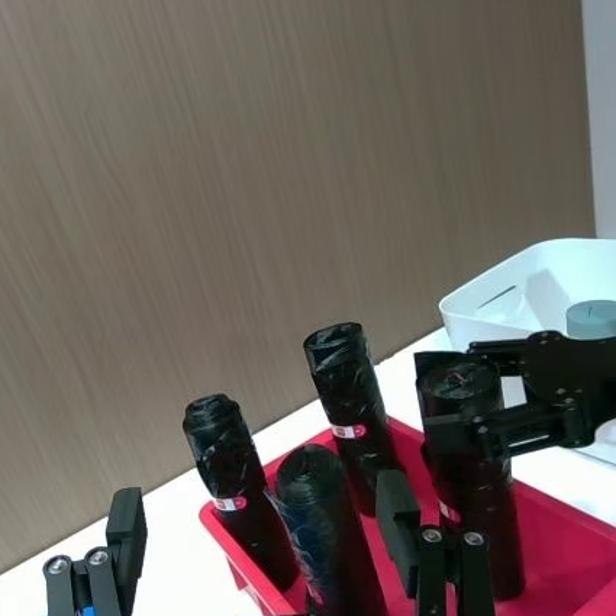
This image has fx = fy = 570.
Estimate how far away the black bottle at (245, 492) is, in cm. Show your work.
Physical size ≈ 3.8 cm
Endpoints: (214, 504), (265, 485)
Size in the image = sqrt((265 - 214)^2 + (504 - 485)^2) = 54 px
Distance = focal length * physical size / size in the image = 570 * 3.8 / 54 = 40.1 cm
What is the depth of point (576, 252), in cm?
59.5
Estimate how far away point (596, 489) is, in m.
0.435
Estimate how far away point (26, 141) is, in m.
0.492
